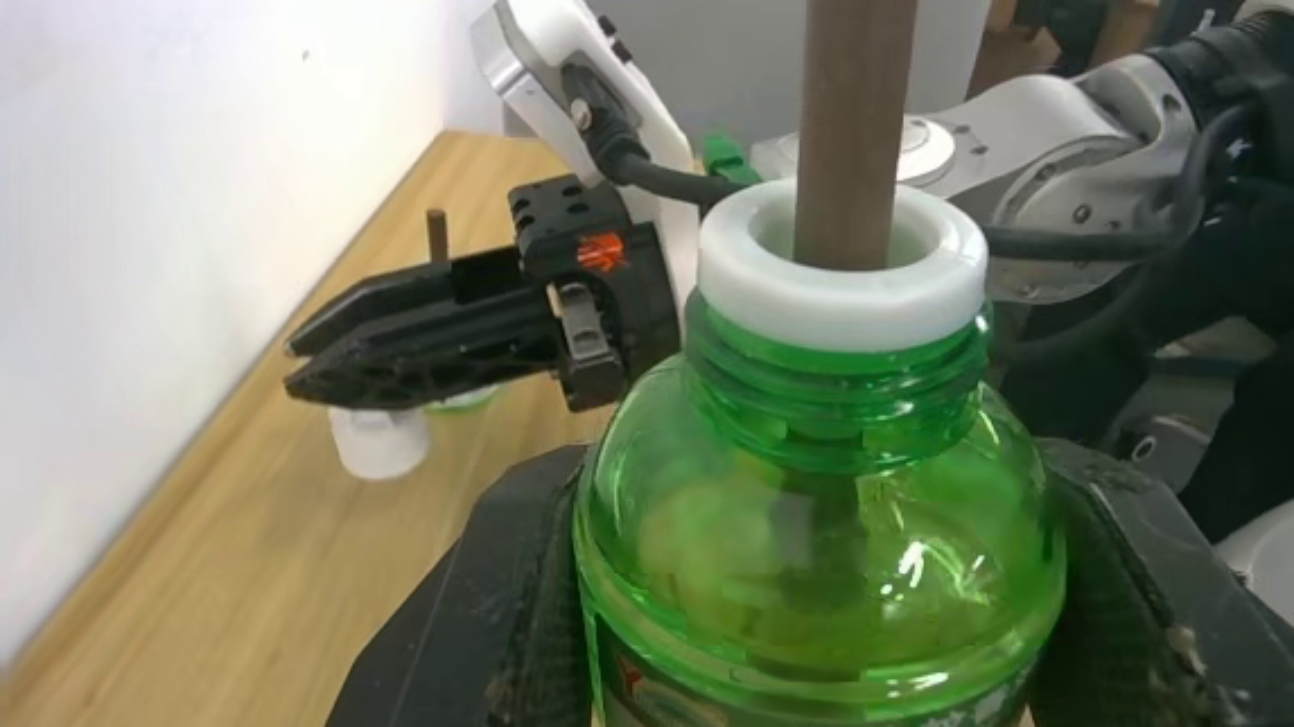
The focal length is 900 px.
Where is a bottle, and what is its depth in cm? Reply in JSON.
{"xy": [820, 549], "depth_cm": 6.6}
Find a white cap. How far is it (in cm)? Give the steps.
Position in the image: (378, 443)
Edges: (335, 442), (428, 447)
Size in the image = √((428 - 335)² + (447 - 442)²) = 93 px
Real size ≈ 2.7 cm
Depth = focal length × real size / size in the image = 900 × 2.7 / 93 = 26.1 cm
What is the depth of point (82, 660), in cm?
24.8
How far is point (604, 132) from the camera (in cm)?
18.8
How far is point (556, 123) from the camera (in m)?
0.205
